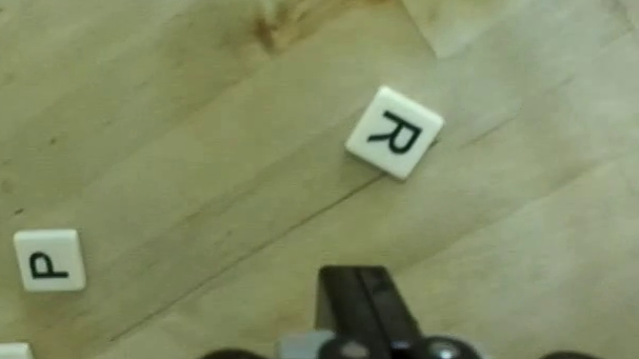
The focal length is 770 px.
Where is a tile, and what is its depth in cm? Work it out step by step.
Location: (398, 126)
Edges: (376, 165), (413, 101)
Span in pixels = √((413 − 376)² + (165 − 101)²) = 74 px
Physical span ≈ 1.9 cm
Depth = focal length × physical span ÷ span in pixels = 770 × 1.9 ÷ 74 = 19.8 cm
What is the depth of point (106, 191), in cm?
21.9
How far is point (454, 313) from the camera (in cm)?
22.3
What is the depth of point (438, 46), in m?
0.192
